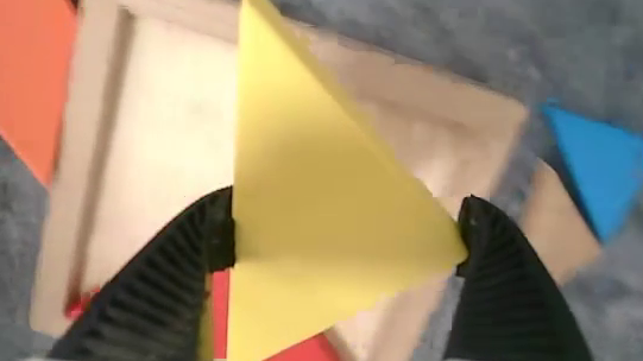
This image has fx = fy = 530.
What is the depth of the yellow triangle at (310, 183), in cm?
10.6
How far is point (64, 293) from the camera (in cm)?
17.1
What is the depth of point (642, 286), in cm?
17.6
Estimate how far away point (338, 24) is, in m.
0.150
